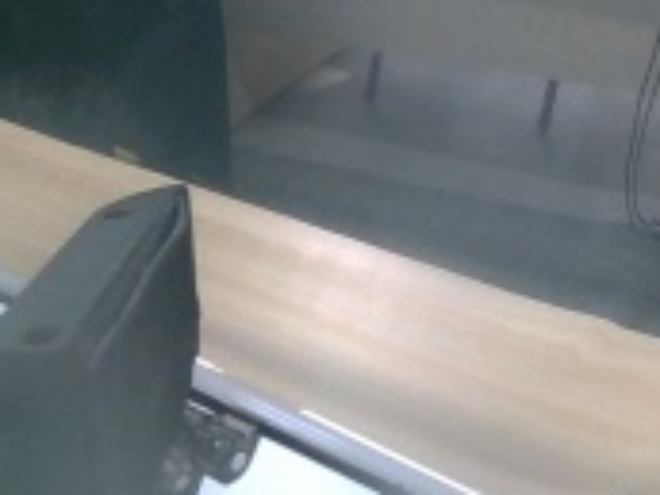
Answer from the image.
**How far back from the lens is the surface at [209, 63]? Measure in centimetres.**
The camera is 15.3 cm from the surface at [209, 63].

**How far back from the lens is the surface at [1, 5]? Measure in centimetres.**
The camera is 17.6 cm from the surface at [1, 5].

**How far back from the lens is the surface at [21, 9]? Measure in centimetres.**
The camera is 17.4 cm from the surface at [21, 9].

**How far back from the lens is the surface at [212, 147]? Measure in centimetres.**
The camera is 14.6 cm from the surface at [212, 147].

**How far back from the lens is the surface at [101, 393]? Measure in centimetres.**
The camera is 7.0 cm from the surface at [101, 393].

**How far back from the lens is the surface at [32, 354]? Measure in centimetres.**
The camera is 6.7 cm from the surface at [32, 354].

